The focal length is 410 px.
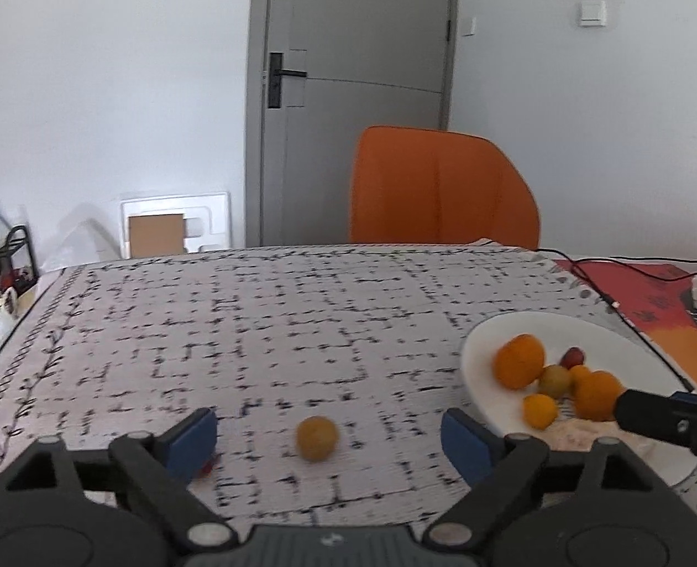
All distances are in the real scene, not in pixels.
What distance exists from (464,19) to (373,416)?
1817 mm

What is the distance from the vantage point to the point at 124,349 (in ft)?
0.993

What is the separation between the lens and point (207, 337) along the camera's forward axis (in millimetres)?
329

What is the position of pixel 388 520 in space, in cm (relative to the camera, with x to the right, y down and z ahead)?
(2.2, 12.4, 19.1)

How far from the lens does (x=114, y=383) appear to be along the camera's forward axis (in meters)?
0.261

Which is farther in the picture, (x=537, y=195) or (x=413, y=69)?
(x=413, y=69)

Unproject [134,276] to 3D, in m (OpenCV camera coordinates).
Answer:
(-0.248, -0.012, 0.433)

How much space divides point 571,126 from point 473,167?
0.485 meters

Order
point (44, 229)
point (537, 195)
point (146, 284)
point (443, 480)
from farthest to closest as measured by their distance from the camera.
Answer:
point (44, 229)
point (537, 195)
point (146, 284)
point (443, 480)

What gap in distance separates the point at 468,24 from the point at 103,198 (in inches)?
67.27

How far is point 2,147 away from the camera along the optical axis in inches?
48.06

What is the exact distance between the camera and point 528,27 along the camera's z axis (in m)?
1.125

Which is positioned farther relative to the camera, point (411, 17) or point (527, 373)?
point (411, 17)

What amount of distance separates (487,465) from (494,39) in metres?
1.667

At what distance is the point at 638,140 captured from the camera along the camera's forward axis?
32.17 inches

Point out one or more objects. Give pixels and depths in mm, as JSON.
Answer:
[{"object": "small round yellow-orange fruit", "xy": [316, 438], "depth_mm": 221}]

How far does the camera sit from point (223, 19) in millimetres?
1322

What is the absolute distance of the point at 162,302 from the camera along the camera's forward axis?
0.378 metres
